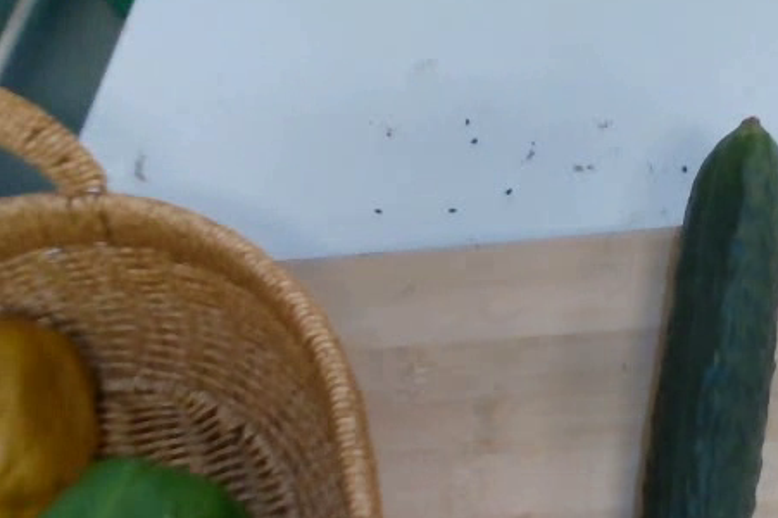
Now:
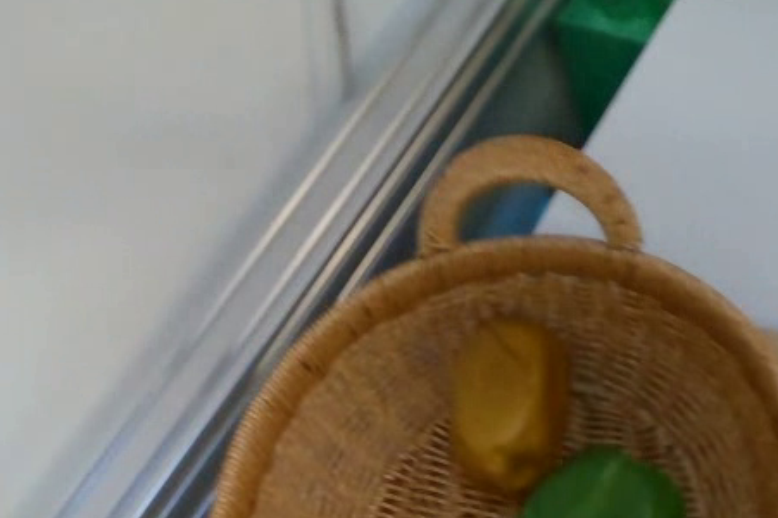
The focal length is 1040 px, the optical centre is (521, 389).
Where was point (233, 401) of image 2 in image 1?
out of view
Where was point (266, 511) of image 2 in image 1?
out of view
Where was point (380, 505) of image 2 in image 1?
out of view
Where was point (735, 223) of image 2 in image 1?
[290, 140]
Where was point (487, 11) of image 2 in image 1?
out of view
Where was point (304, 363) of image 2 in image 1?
out of view
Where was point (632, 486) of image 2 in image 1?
[144, 498]
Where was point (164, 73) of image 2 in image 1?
out of view
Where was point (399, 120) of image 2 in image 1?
out of view
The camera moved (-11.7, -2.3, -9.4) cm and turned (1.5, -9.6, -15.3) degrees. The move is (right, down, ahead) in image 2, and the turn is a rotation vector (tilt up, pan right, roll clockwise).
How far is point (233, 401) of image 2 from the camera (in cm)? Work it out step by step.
In image 1: out of view, so can't triangulate
Estimated depth ≈ 64.2 cm
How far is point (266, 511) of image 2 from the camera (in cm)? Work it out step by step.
In image 1: out of view, so can't triangulate
Estimated depth ≈ 50.0 cm
